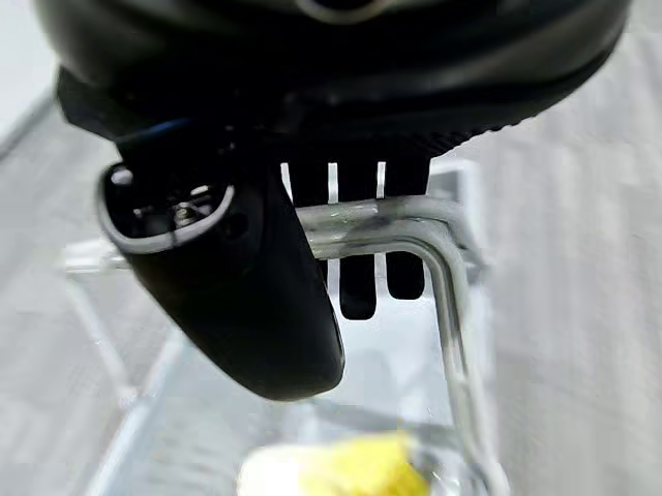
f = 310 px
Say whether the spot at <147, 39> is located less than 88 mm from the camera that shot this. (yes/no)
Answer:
Yes.
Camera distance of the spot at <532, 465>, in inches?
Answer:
About 19.6 in from the camera.
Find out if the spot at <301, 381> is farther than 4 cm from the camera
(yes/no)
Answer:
Yes.
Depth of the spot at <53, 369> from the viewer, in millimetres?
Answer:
The camera is 819 mm from the spot at <53, 369>.
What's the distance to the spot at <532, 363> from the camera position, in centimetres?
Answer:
About 57.2 cm from the camera.
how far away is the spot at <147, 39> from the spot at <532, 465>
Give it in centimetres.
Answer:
Around 67.6 cm.
